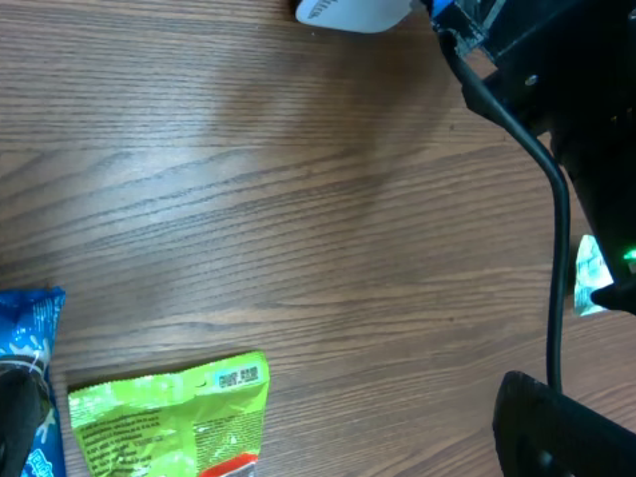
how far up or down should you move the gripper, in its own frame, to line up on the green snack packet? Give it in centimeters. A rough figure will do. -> Down: 18cm.
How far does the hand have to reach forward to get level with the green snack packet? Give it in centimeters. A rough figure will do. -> 14cm.
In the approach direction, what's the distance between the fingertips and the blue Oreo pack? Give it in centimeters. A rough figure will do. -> 13cm.
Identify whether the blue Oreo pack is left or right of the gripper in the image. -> Left.
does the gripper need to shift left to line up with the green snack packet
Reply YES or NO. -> YES.
